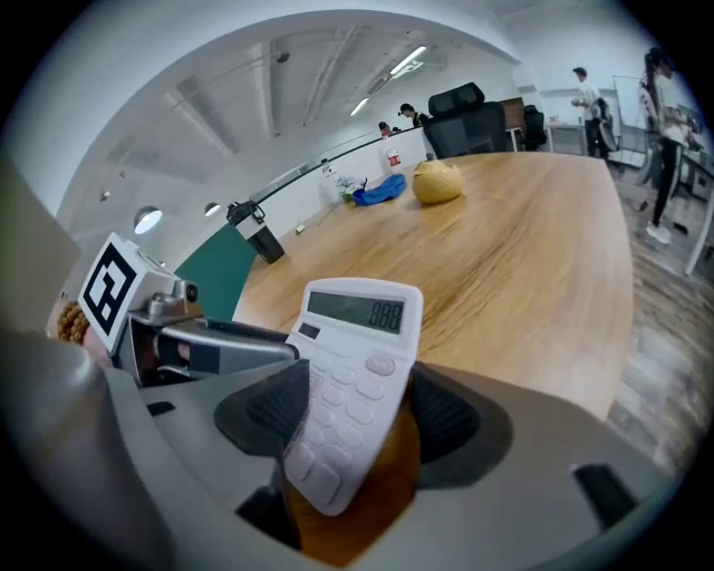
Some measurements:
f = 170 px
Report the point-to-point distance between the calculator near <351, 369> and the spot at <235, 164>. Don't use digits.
Six hundred thirty-three centimetres.
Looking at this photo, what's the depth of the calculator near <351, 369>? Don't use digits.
Nine centimetres.
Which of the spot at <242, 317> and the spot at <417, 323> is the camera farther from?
The spot at <242, 317>.
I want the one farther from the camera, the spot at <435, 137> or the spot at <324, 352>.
The spot at <435, 137>.
